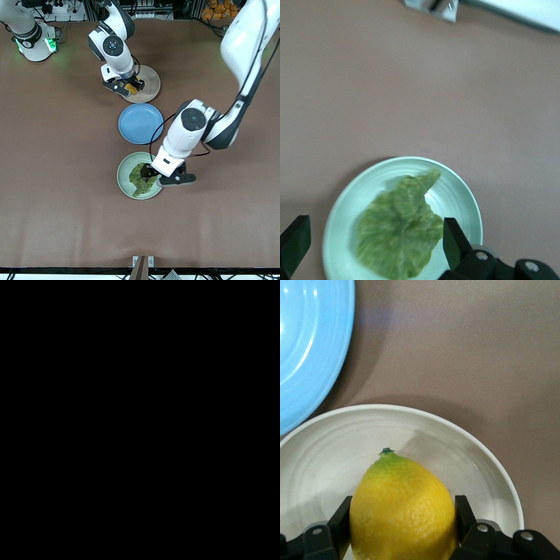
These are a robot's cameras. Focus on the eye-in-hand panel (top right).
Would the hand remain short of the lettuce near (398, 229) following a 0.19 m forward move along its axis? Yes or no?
no
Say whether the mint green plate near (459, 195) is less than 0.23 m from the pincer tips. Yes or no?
yes
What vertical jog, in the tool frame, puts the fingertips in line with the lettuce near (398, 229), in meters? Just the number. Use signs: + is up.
-0.049
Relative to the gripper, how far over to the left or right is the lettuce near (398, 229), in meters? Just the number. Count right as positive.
0.019
